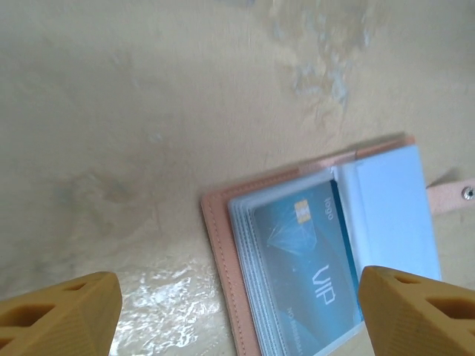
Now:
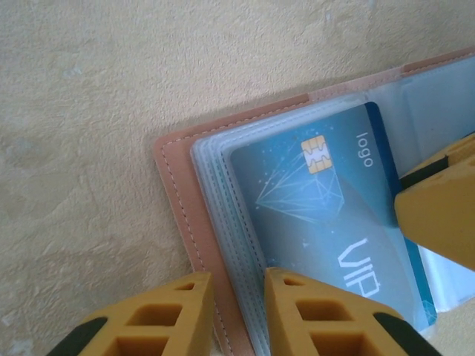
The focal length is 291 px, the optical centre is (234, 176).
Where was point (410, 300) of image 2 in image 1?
[351, 304]
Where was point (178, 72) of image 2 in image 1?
[223, 142]
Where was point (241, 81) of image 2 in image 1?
[262, 152]
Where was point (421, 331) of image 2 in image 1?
[355, 326]
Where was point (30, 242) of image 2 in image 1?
[113, 257]
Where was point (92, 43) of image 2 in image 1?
[170, 117]
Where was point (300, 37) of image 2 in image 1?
[300, 125]
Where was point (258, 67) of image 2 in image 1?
[273, 143]
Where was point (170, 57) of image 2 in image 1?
[219, 132]
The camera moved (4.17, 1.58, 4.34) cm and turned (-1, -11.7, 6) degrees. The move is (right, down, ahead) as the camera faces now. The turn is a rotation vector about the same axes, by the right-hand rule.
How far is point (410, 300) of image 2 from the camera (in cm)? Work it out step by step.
Match in image 1: (351, 304)
Lens distortion: small
Corrected for the turn = (351, 304) rotated by (1, 11.7, -6) degrees = (441, 295)
Disparity in x = 441 − 410 = 31 px
Pixels from centre = 441 − 234 = 207 px
Depth = (focal length × move right − pixels from centre × move ahead) ÷ disparity = (291 × 4.17 − 207 × 4.34) ÷ 31 = (1213.47 − 898.38) ÷ 31 = 315.09 ÷ 31 = 10.2 cm
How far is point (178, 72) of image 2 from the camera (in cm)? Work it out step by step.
Match in image 1: (223, 142)
Lens distortion: small
Corrected for the turn = (223, 142) rotated by (1, 11.7, -6) degrees = (279, 135)
Disparity in x = 279 − 178 = 101 px
Pixels from centre = 279 − 234 = 45 px
Depth = (focal length × move right − pixels from centre × move ahead) ÷ disparity = (291 × 4.17 − 45 × 4.34) ÷ 101 = (1213.47 − 195.3) ÷ 101 = 1018.17 ÷ 101 = 10.1 cm
